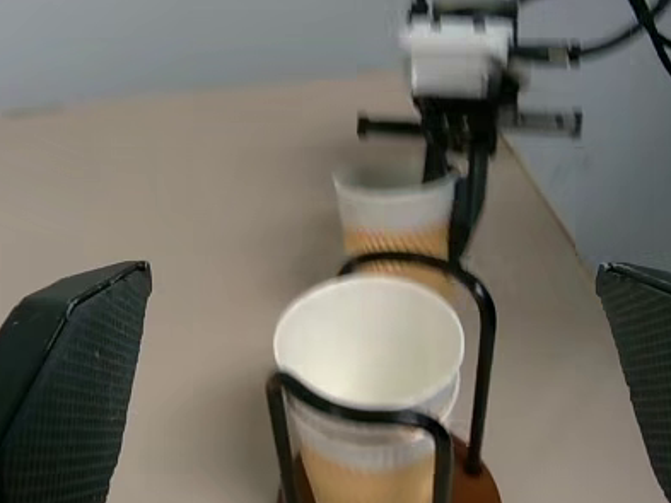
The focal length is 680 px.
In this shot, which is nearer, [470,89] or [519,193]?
[470,89]

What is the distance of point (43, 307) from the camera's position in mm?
75

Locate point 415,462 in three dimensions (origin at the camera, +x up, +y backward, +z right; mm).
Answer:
(-79, -256, 30)

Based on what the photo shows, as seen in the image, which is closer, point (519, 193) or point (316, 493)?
point (316, 493)

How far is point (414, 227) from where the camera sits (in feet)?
1.25

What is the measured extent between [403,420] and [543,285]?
24.9 cm

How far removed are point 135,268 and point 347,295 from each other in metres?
0.19

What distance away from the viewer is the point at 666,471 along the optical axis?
8.7 cm

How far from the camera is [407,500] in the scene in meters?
0.27

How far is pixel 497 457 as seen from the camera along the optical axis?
0.35 m

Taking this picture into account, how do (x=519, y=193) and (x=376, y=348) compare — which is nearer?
(x=376, y=348)

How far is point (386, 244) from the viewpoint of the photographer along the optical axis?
15.20 inches

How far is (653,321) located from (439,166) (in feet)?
1.01

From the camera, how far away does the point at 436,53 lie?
33.1 centimetres

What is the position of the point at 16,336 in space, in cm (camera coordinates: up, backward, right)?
(-0.9, -7.1, -3.4)

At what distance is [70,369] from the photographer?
0.07 meters

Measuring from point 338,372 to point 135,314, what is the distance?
20.4cm

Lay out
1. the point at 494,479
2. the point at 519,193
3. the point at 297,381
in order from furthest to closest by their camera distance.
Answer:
1. the point at 519,193
2. the point at 494,479
3. the point at 297,381

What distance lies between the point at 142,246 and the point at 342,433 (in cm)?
31.7

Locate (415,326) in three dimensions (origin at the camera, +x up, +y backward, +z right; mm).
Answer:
(-31, -284, 33)

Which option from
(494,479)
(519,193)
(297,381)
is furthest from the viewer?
(519,193)

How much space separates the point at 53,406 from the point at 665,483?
0.245 feet

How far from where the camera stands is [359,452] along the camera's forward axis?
248mm
